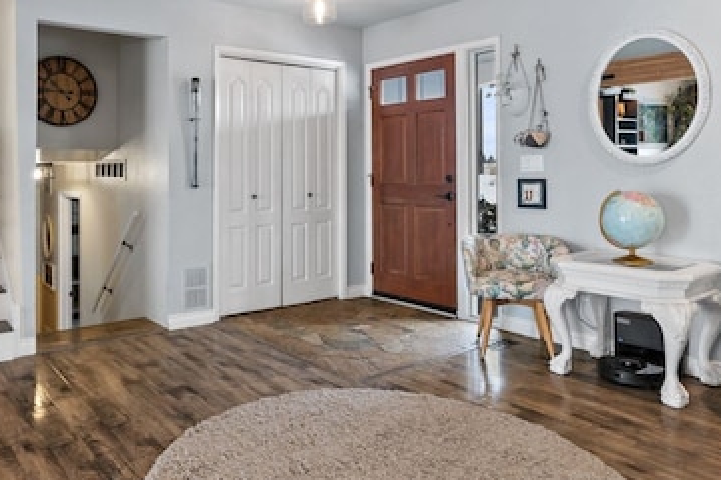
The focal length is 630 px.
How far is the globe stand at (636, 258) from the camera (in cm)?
352.7
